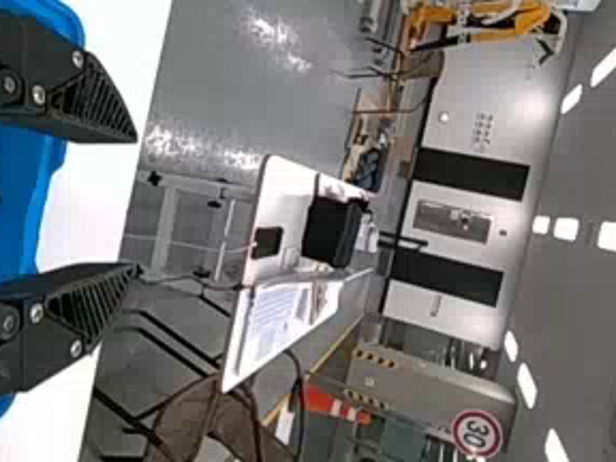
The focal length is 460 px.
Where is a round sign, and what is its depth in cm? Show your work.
Location: (475, 426)
Edges: (452, 434), (501, 434)
Span in pixels = 501 - 452 = 49 px
Actual span ≈ 43.5 cm
Depth = focal length × actual span / span in pixels = 460 × 43.5 / 49 = 408.4 cm
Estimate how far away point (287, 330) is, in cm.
149.0
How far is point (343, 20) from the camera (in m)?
3.592
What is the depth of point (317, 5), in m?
3.029
